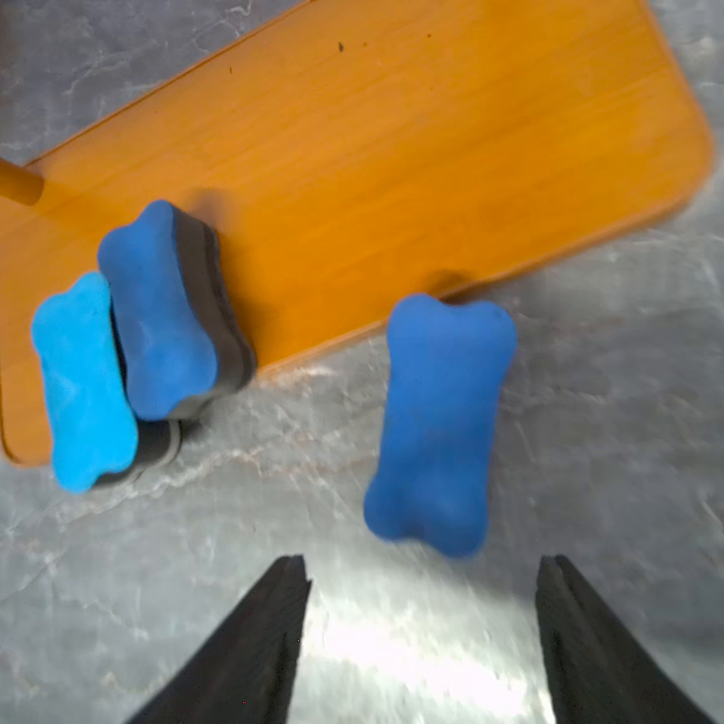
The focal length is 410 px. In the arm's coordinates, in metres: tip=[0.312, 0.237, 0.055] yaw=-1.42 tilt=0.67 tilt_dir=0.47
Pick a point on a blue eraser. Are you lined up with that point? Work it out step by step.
Blue eraser: pixel (452, 345)
Where the gripper would land if lowered straight down: (434, 560)
Offset right in the picture ~ 0.006 m
Offset up in the picture ~ 0.055 m
Picture right, in the arm's axes = (cos(yaw), sin(yaw)) = (cos(-1.42), sin(-1.42)) = (0.150, -0.989)
Picture up, in the arm's axes = (-sin(yaw), cos(yaw)) = (0.989, 0.150)
Move = offset right * picture right + offset up * picture up = 0.006 * (0.150, -0.989) + 0.055 * (0.989, 0.150) = (0.055, 0.002) m
Goal = tip + move = (0.312, 0.237) + (0.055, 0.002) = (0.367, 0.239) m
Length of the move = sqrt(0.055**2 + 0.002**2) = 0.055 m
Lined up (within 0.02 m)? 0.055 >= 0.02, so no
